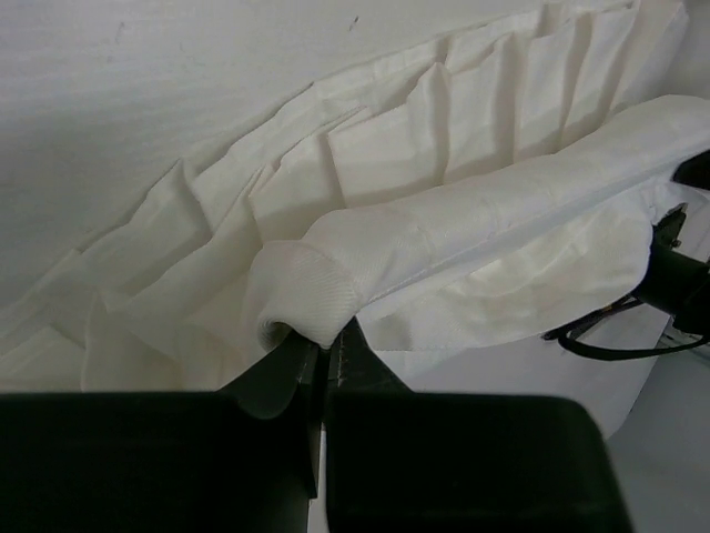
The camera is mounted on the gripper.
* **larger camera distance point (510, 378) or point (586, 426):** point (510, 378)
* **camera range to point (78, 436):** 1.3 inches
* **range to point (341, 248):** 6.1 inches
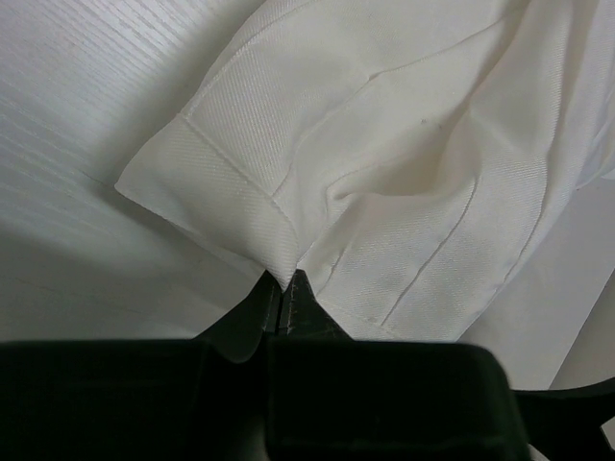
* **larger camera distance point (203, 203) or point (356, 229):** point (356, 229)
* **camera range to point (20, 143):** 4.5 inches
* **range to point (430, 214):** 8.5 inches
